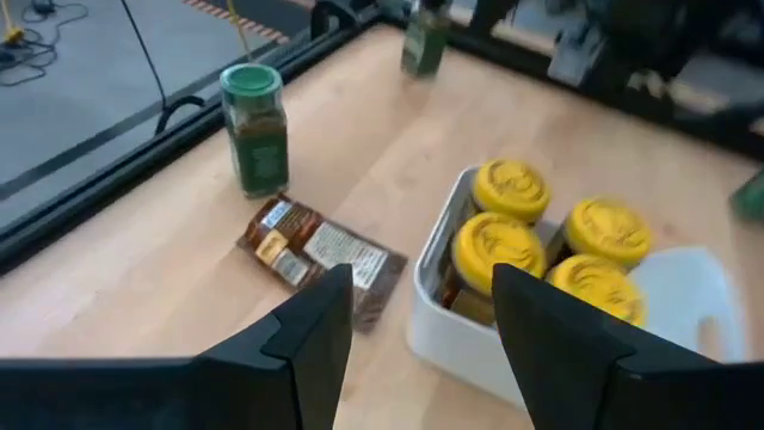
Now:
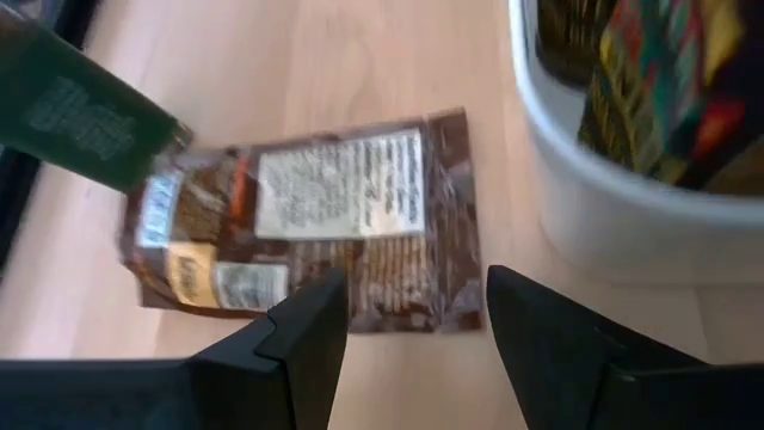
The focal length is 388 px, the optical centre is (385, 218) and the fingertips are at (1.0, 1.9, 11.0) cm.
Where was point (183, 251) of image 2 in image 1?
[276, 235]
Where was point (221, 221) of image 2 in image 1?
[294, 233]
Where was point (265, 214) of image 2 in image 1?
[311, 243]
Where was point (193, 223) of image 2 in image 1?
[285, 227]
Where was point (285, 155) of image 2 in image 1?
[332, 228]
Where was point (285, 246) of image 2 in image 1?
[311, 260]
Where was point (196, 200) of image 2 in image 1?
[291, 219]
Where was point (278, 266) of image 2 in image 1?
[305, 266]
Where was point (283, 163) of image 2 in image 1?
[329, 229]
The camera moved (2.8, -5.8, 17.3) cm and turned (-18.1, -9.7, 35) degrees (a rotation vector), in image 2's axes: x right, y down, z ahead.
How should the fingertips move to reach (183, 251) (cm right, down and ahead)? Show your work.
Match in image 1: (276, 235)
Lens distortion: small
Corrected for the turn = (276, 235) rotated by (18.1, 9.7, -35) degrees = (332, 159)
Shift in x = 332 - 183 = 149 px
Pixels from centre = 332 - 385 = -53 px
Depth = (focal length × move right - pixels from centre × move ahead) / shift = (388 × 2.8 - (-53) × 17.3) / 149 = (1086.4 - (-916.9)) / 149 = 2003.3 / 149 = 13.4 cm
Right of the camera = (x - centre x) × depth / focal length = (183 - 385) × 13.4 / 388 = -7.0 cm
Down from the camera = (y - centre y) × depth / focal length = (251 - 218) × 13.4 / 388 = 1.1 cm
From the fingertips = (right, down, depth) - fingertips = (-7.0, 1.1, 13.4) - (1.0, 1.9, 11.0) = (-8.0, -0.8, 2.4) cm
Is that point where the fingertips would close? no
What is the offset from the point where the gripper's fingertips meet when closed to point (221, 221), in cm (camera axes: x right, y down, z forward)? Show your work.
Match in image 1: (294, 233)
Lens distortion: small
Corrected for the turn = (294, 233) rotated by (18.1, 9.7, -35) degrees = (345, 147)
Shift in x = 345 - 221 = 124 px
Pixels from centre = 345 - 385 = -40 px
Depth = (focal length × move right - pixels from centre × move ahead) / shift = (388 × 2.8 - (-40) × 17.3) / 124 = (1086.4 - (-692)) / 124 = 1778.4 / 124 = 14.3 cm
Right of the camera = (x - centre x) × depth / focal length = (221 - 385) × 14.3 / 388 = -6.0 cm
Down from the camera = (y - centre y) × depth / focal length = (221 - 218) × 14.3 / 388 = 0.1 cm
From the fingertips = (right, down, depth) - fingertips = (-6.0, 0.1, 14.3) - (1.0, 1.9, 11.0) = (-7.0, -1.8, 3.3) cm
Is that point where the fingertips would close? no
